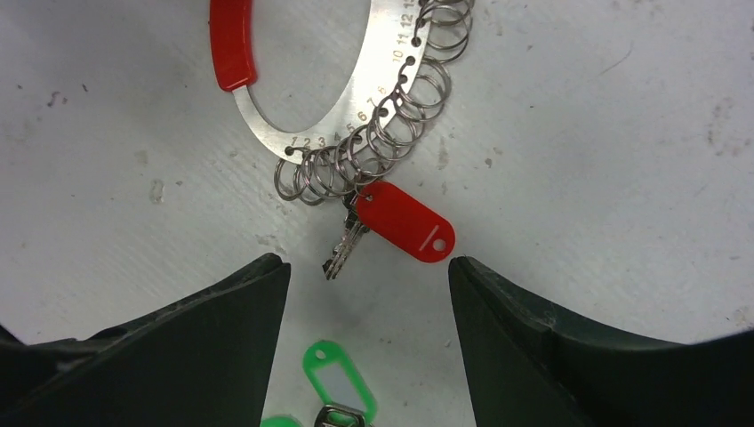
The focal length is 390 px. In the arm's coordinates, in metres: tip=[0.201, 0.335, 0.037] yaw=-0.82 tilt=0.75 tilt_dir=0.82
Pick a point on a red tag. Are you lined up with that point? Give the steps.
Red tag: pixel (399, 218)
Where the gripper would land if it went straight down: (371, 244)
Offset right in the image ~ 0.013 m
Offset up in the image ~ 0.012 m
Image right, in the arm's axes = (cos(yaw), sin(yaw)) = (cos(-0.82), sin(-0.82)) = (0.682, -0.731)
Image up, in the arm's axes = (-sin(yaw), cos(yaw)) = (0.731, 0.682)
Move = offset right * image right + offset up * image up = 0.013 * (0.682, -0.731) + 0.012 * (0.731, 0.682) = (0.018, -0.001) m
New position = tip + move = (0.201, 0.335) + (0.018, -0.001) = (0.219, 0.334) m
Length of the move = sqrt(0.018**2 + (-0.001)**2) = 0.018 m
Lined up (within 0.02 m)? 0.018 < 0.02, so yes
